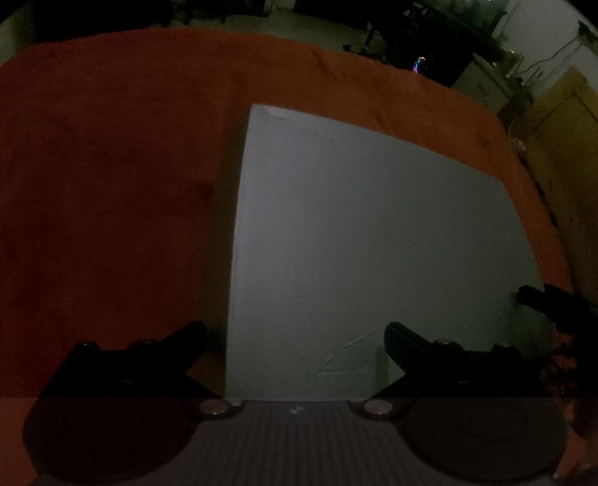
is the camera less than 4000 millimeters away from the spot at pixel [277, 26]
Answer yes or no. Yes.
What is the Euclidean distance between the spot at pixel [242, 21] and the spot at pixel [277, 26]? About 313 millimeters.
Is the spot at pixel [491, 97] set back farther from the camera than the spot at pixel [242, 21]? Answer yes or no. No.
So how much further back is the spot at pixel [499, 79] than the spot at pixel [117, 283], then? The spot at pixel [499, 79] is farther by 569 millimeters.
